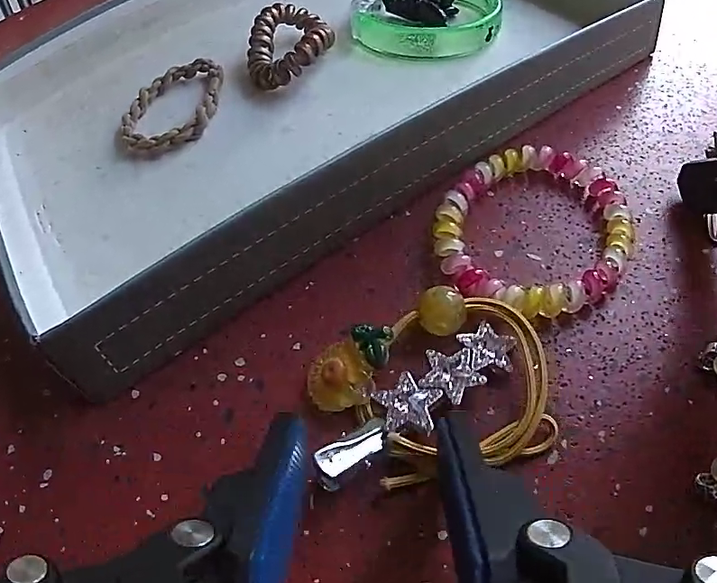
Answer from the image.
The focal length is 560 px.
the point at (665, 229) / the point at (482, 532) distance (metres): 0.135
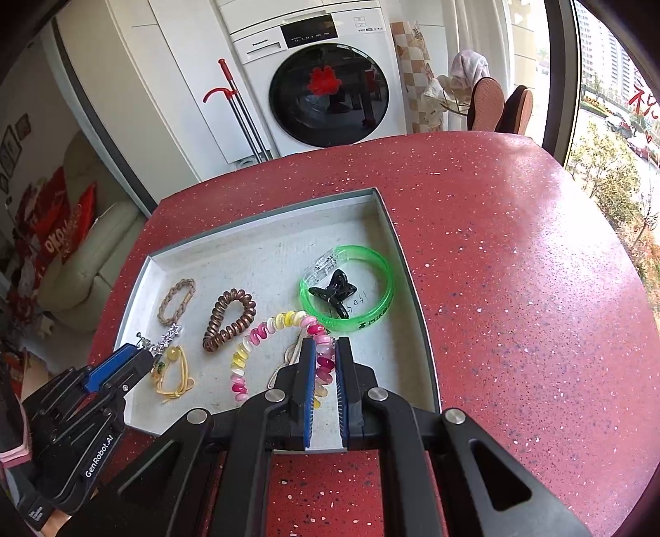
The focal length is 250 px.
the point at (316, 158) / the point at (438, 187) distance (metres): 0.196
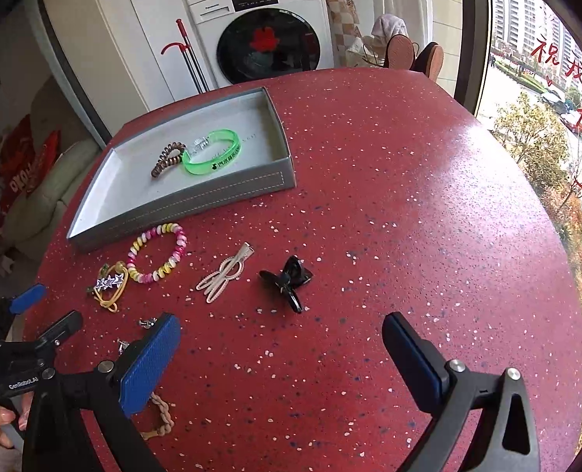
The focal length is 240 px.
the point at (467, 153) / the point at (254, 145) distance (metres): 0.268
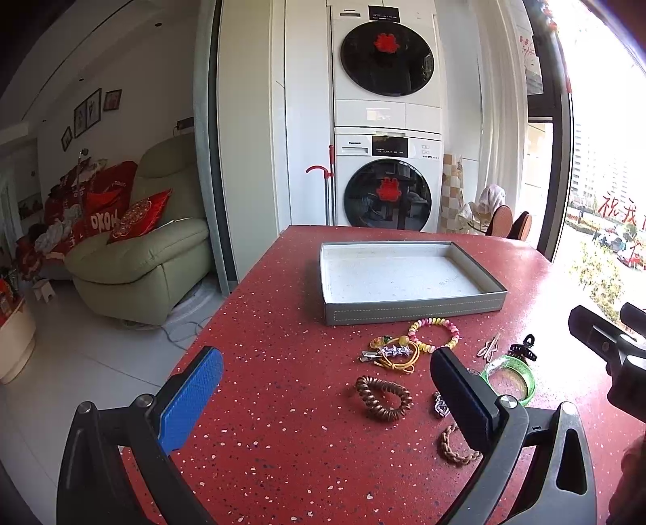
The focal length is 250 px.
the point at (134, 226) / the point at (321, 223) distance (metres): 1.097
